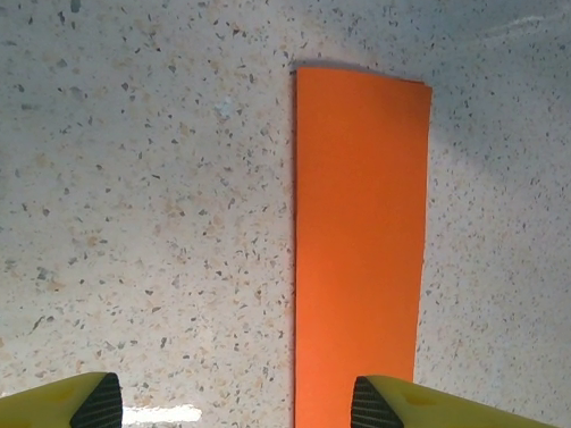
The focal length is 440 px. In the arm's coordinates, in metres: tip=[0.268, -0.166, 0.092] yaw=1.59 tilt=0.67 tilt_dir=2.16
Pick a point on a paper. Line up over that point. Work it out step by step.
Paper: pixel (361, 257)
Where the gripper would land: (113, 301)
Error right in the picture ≈ 0.129 m
Error up in the picture ≈ 0.004 m
Picture right, in the arm's axes = (cos(yaw), sin(yaw)) = (cos(1.59), sin(1.59)) = (-0.019, 1.000)
Picture up, in the arm's axes = (-sin(yaw), cos(yaw)) = (-1.000, -0.019)
Move = error right · picture right + error up · picture up = 0.129 · (-0.019, 1.000) + 0.004 · (-1.000, -0.019) = (-0.006, 0.129) m
New position = tip + move = (0.268, -0.166) + (-0.006, 0.129) = (0.262, -0.037) m
Length of the move = √((-0.006)² + 0.129²) = 0.129 m
Lined up before moving (within 0.02 m)? 0.129 ≥ 0.02, so no
